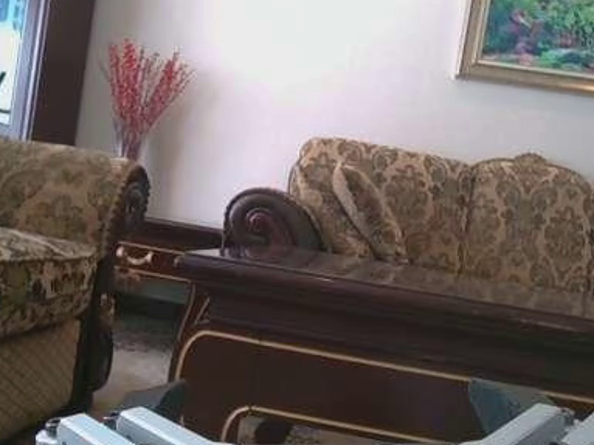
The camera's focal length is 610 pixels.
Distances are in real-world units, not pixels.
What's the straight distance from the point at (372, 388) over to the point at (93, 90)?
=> 2.65 metres.
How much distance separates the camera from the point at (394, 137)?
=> 2.88 metres.
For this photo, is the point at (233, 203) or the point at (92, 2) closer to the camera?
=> The point at (233, 203).
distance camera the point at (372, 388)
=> 0.81 metres.
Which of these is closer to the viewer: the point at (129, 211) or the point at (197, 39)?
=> The point at (129, 211).
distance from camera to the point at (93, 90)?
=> 3.05 metres.
